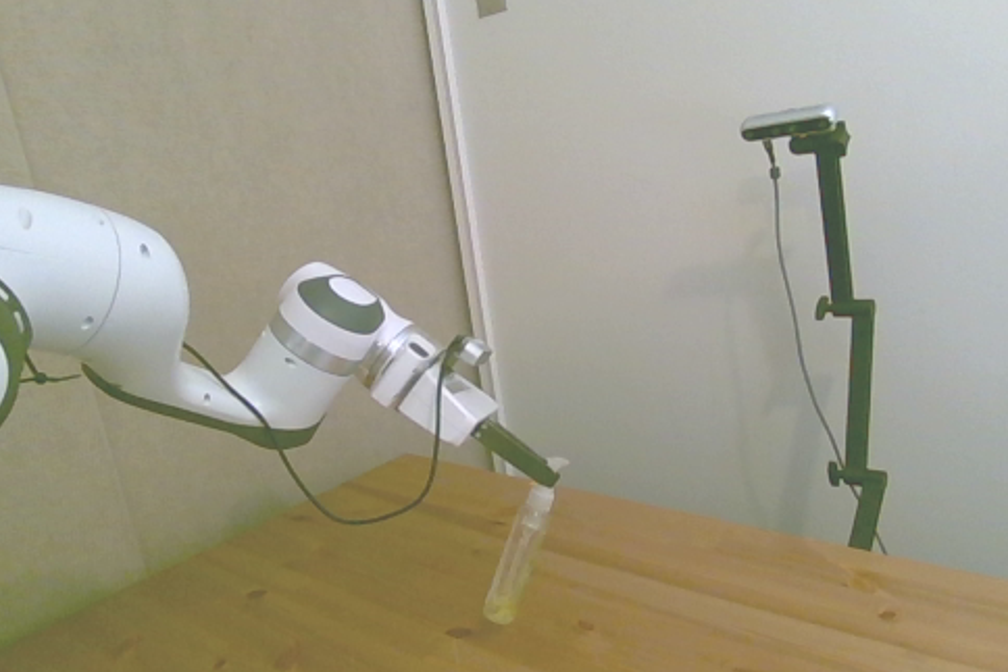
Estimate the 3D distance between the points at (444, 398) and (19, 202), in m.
0.387
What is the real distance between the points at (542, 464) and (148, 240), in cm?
44.7
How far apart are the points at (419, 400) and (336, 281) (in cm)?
14.1
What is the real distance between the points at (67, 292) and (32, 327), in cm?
3.2
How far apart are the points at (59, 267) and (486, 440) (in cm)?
44.7
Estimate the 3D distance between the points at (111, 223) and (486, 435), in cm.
41.9
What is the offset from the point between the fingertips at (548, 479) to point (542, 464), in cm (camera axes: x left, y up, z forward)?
0.7, 1.7, -1.0
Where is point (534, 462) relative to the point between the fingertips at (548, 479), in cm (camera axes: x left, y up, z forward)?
1.6, 1.9, -1.1
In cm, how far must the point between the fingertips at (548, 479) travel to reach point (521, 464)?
3.6
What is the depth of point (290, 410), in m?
0.791
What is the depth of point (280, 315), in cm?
78.4
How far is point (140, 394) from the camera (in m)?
0.663
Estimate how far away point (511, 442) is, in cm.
87.3
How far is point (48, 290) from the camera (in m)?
0.531
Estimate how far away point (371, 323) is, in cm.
79.8
